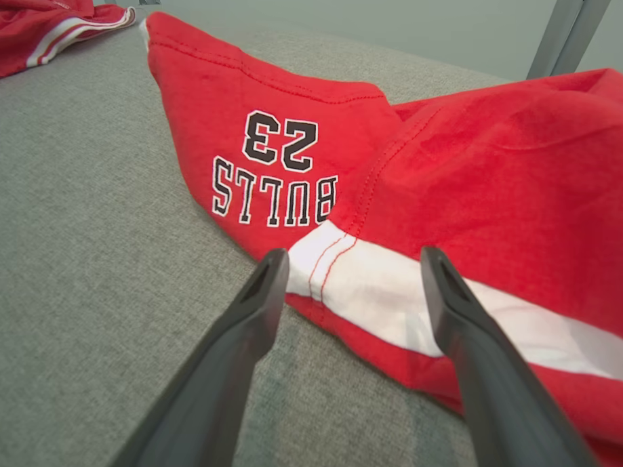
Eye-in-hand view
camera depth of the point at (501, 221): 12.1 cm
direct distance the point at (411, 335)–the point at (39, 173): 22.5 cm
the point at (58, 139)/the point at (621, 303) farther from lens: the point at (58, 139)
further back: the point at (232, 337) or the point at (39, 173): the point at (39, 173)
